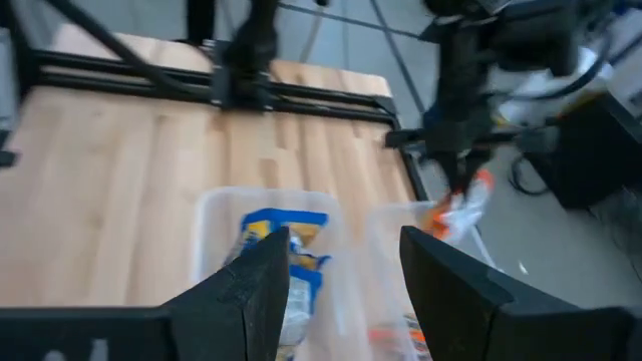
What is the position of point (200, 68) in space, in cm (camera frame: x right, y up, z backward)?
(-26.1, 25.3, -71.9)

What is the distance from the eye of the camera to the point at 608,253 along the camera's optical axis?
2169 millimetres

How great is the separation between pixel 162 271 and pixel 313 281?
8.94 inches

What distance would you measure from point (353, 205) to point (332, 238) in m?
0.22

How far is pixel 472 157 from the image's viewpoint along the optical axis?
37.6 cm

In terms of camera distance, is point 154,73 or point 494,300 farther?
point 154,73

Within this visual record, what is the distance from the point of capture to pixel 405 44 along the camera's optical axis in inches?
115.05

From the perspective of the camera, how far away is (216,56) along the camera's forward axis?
0.72 metres

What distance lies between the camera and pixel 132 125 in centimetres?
59.1

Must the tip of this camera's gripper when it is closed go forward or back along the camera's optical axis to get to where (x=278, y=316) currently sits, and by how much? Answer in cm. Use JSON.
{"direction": "back", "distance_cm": 2.3}

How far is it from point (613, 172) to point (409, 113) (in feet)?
4.29

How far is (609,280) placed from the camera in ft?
6.66

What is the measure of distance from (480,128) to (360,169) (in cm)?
36.4

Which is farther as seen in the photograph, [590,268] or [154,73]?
[590,268]

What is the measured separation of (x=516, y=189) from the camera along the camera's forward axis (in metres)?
2.24

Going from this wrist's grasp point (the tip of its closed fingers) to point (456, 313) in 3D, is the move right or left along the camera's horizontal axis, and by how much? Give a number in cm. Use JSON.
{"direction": "right", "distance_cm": 2.0}

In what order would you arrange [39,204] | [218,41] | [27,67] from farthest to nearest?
[218,41], [27,67], [39,204]

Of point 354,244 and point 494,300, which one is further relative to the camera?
point 354,244

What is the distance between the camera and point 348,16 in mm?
2861

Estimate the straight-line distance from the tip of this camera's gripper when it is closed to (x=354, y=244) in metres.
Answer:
0.50

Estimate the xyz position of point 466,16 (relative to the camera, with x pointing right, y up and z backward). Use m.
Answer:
(0.152, 0.170, -0.331)

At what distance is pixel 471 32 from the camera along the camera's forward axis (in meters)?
0.34

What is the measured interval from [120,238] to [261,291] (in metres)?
0.50

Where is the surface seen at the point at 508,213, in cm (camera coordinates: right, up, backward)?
(121.9, -19.3, -208.7)

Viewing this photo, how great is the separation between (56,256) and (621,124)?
267.0cm

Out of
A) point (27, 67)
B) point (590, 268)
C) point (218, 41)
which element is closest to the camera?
point (27, 67)

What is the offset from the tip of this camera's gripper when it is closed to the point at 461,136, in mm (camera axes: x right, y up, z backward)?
(138, 66, -229)
